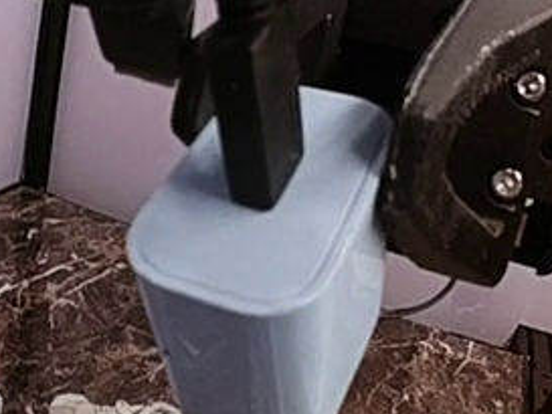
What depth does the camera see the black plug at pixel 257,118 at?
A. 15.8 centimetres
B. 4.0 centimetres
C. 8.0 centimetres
C. 8.0 centimetres
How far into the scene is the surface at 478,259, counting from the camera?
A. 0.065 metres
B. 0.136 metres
B. 0.136 metres
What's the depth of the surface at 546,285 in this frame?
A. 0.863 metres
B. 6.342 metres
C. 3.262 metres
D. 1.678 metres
A. 0.863 metres
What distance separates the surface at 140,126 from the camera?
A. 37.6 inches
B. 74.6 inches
A. 37.6 inches
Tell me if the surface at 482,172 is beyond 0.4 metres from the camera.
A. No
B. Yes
A. No
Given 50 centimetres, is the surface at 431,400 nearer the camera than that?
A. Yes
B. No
B. No
